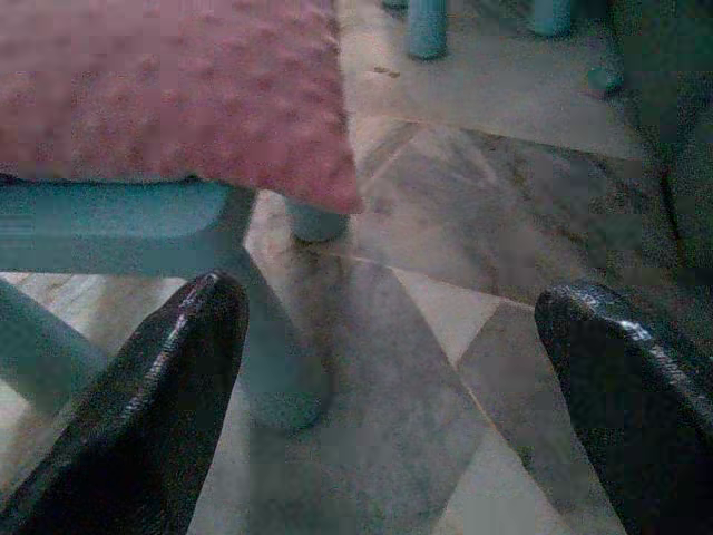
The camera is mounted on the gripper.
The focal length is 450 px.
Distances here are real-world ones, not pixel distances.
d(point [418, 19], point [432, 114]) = 217 mm
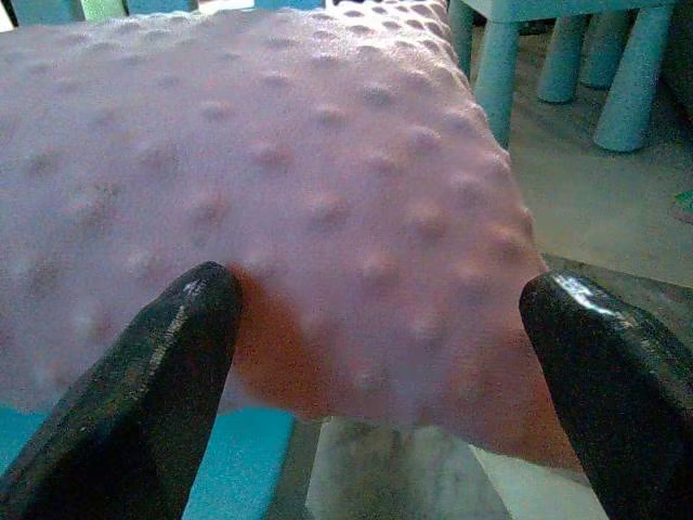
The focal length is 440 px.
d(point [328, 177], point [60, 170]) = 66 mm
